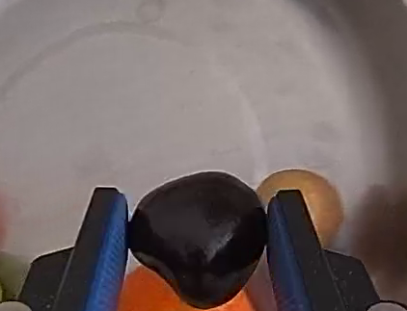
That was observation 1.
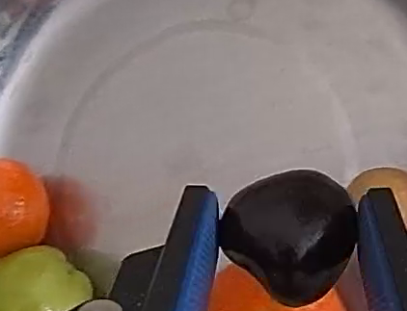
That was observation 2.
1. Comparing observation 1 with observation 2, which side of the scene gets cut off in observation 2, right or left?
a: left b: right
b
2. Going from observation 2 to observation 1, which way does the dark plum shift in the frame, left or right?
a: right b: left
b
